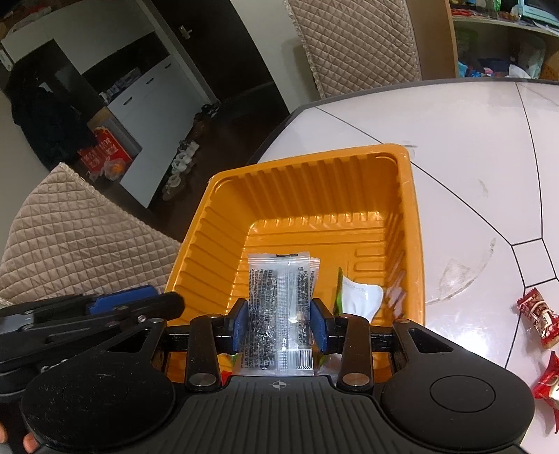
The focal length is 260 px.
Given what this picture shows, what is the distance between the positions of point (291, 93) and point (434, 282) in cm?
127.2

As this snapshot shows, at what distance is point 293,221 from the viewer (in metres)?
0.296

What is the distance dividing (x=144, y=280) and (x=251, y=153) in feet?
4.407

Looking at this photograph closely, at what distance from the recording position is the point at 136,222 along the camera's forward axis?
70.5 cm

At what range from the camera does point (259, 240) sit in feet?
0.983

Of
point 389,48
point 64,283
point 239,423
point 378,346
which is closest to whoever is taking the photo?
point 239,423

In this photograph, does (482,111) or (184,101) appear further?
(184,101)

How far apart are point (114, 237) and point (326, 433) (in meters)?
0.786

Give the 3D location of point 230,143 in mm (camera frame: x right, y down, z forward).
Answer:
(-406, -814, 2030)

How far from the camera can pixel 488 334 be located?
0.152 meters

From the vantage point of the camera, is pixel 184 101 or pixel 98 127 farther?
pixel 184 101

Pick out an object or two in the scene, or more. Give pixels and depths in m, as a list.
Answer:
- orange plastic tray [314, 164]: 0.243 m

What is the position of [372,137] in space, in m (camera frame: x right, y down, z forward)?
(0.129, -0.145, 0.326)

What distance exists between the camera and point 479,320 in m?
0.162

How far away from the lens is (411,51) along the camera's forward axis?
2.280ft

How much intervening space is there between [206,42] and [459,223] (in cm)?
295.8

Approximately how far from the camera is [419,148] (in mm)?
283

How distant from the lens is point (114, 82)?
156.6cm
